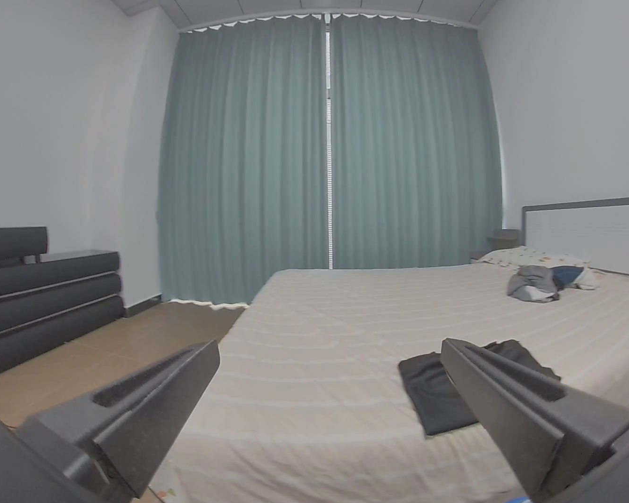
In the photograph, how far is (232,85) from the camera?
1.940 m

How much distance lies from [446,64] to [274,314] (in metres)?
2.680

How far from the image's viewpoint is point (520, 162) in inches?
63.43

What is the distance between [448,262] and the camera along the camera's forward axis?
2.041 meters

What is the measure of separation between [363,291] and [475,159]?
5.854 ft

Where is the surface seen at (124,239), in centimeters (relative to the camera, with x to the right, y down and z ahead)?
(-155.4, -6.3, 171.6)

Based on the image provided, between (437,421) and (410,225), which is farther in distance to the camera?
(410,225)

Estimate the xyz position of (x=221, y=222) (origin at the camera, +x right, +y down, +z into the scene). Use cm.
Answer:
(-81.8, -24.6, 208.0)

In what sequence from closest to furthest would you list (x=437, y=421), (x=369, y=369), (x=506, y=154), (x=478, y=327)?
(x=437, y=421), (x=369, y=369), (x=478, y=327), (x=506, y=154)

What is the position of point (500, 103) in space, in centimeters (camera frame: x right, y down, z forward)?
(179.9, -139.3, 170.8)

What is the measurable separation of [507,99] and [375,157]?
4.719 feet

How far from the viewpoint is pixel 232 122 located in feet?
6.493

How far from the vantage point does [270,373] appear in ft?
1.644

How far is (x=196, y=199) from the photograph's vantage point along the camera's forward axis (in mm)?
2067

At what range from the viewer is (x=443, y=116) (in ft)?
6.124

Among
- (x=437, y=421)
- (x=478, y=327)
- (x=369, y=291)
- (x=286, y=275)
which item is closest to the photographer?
(x=437, y=421)

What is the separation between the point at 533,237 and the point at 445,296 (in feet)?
4.303

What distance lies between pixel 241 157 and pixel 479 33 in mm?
2899

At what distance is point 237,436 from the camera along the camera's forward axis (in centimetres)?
33.6

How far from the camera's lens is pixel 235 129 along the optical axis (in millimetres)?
1985

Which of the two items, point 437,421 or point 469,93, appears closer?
point 437,421

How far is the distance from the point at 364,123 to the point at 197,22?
216.7cm

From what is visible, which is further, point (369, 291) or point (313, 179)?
point (313, 179)
